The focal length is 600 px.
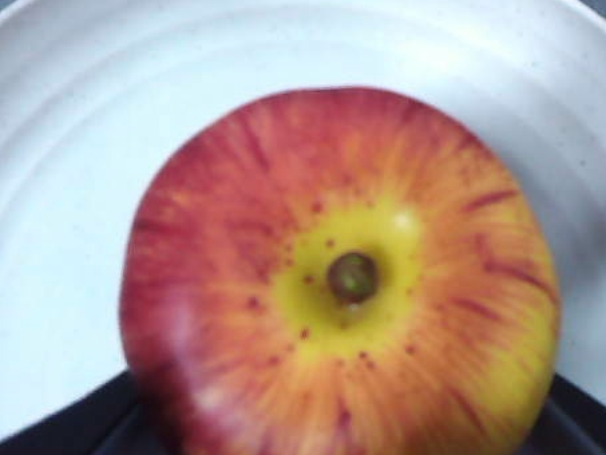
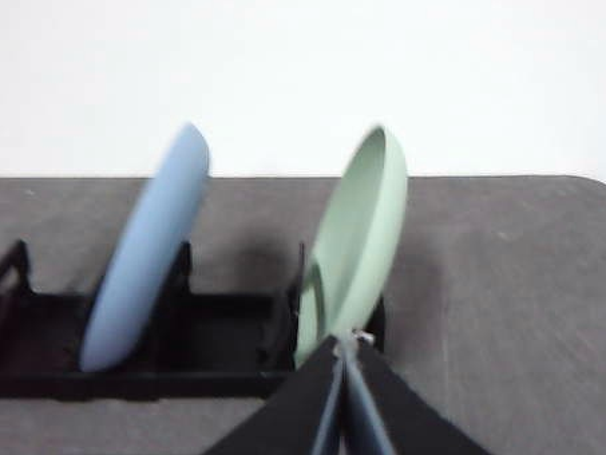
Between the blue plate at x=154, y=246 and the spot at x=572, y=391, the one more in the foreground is the blue plate at x=154, y=246.
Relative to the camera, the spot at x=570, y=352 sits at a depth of 49.8 cm.
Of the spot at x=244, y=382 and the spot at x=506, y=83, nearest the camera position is the spot at x=244, y=382.
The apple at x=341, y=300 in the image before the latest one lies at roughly 8.3 cm from the camera.
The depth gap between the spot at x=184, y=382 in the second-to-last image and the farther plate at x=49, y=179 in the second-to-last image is 6.9 cm.
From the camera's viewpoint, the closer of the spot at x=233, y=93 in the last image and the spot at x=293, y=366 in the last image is the spot at x=293, y=366 in the last image.
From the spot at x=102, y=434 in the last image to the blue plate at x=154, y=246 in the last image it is 14.7 cm.
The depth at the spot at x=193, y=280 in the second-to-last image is 8.4 cm.
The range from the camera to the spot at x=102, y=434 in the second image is 43.2 cm.
